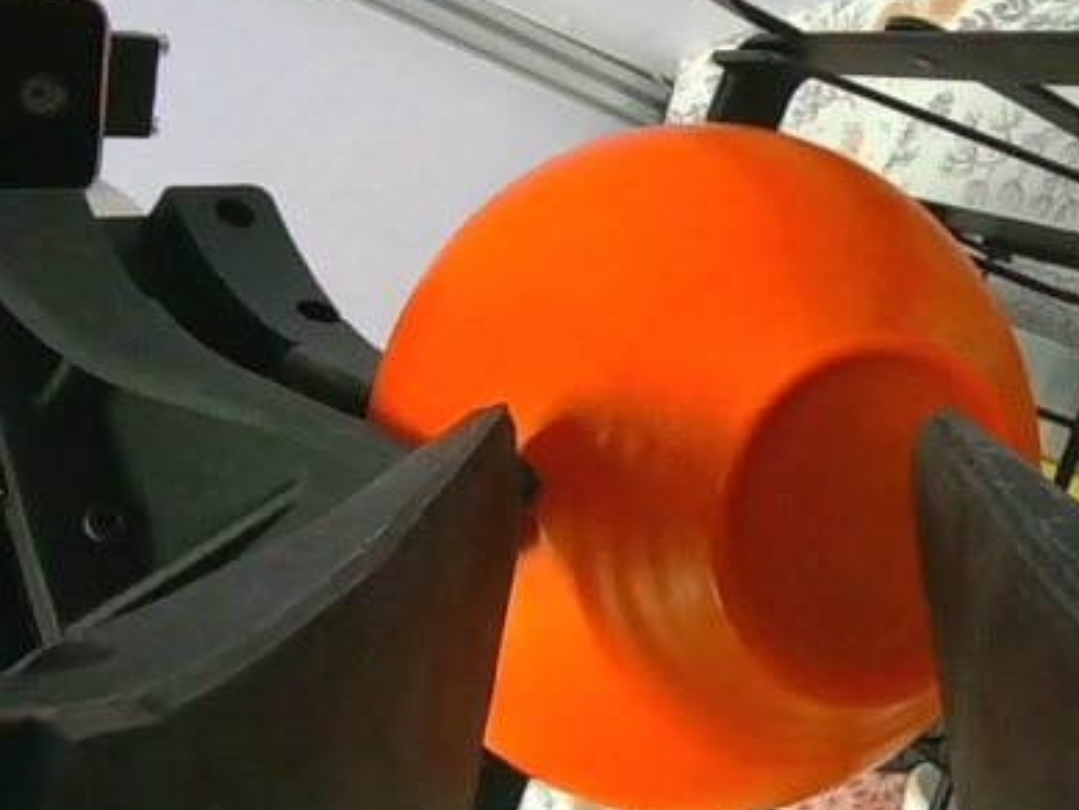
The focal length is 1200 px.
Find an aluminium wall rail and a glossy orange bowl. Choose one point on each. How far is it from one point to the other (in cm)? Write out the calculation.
Aluminium wall rail: pixel (597, 79), depth ≈ 87.3 cm
Glossy orange bowl: pixel (719, 314), depth ≈ 15.3 cm
Gap in the image plane ≈ 17.7 cm
Depth gap = 87.3 - 15.3 = 72.0 cm
Straight-line distance = sqrt(gap in the image plane^2 + depth gap^2) = sqrt(17.7^2 + 72.0^2) = 74.1 cm
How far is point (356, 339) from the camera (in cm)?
20.8
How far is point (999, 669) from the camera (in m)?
0.106
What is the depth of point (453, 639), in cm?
11.7
